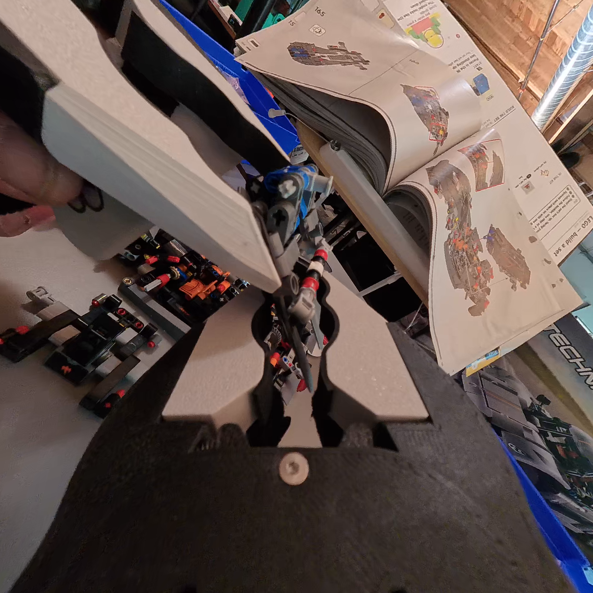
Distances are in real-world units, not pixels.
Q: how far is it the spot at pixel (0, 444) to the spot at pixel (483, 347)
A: about 41.4 centimetres
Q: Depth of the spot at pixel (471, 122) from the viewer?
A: about 30.3 centimetres
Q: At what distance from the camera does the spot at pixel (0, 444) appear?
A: about 12.7 centimetres
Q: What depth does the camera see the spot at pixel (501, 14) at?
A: about 394.2 centimetres
